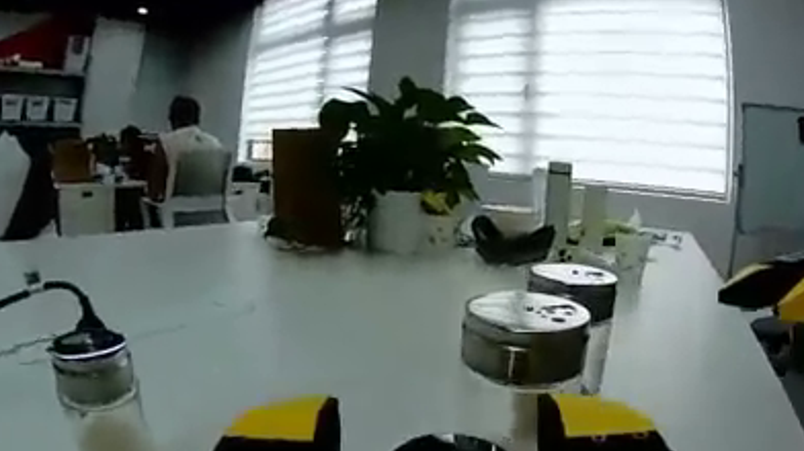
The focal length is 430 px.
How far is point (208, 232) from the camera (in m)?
0.913
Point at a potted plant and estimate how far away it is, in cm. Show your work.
Location: (409, 146)
Opposite edges: (336, 184), (483, 144)
Apparent size = √((483 − 336)² + (184 − 144)²) = 152 px
Physical size ≈ 31.0 cm
Depth = focal length × physical size / apparent size = 430 × 31.0 / 152 = 87.7 cm
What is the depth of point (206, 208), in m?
2.333
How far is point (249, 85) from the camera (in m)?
3.891
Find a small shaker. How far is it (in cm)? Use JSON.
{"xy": [589, 285], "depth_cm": 21.9}
